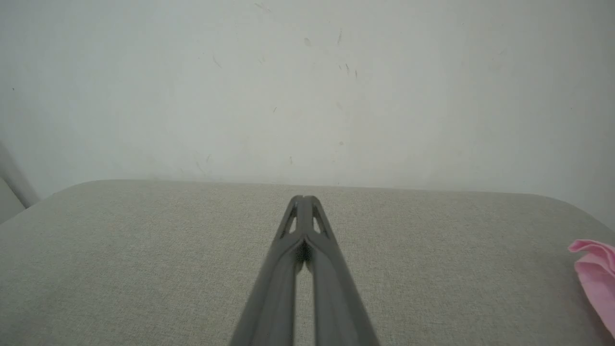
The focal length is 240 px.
Operator: Tell me which of the spot at pixel x=59, y=146 and the spot at pixel x=488, y=303 is more distant from the lens.
Robot: The spot at pixel x=59, y=146.
Operator: Estimate the camera's range to the spot at pixel x=387, y=197. A rough figure will do.
Robot: ~42 centimeters.
Operator: Judging by depth only, is the spot at pixel x=457, y=150 nearer to the viewer than the spot at pixel x=111, y=309? Reply YES or NO.
Robot: NO.
Operator: Which one's further back, the spot at pixel x=52, y=319 or the spot at pixel x=473, y=18?
Robot: The spot at pixel x=473, y=18.
Operator: How far off is the spot at pixel x=473, y=18 from the spot at pixel x=111, y=309? A rough figure will do.
Robot: ~67 centimeters.
Operator: How far does the spot at pixel x=488, y=303 sit from the spot at pixel x=59, y=146? A rough figure will do.
Robot: ~108 centimeters.
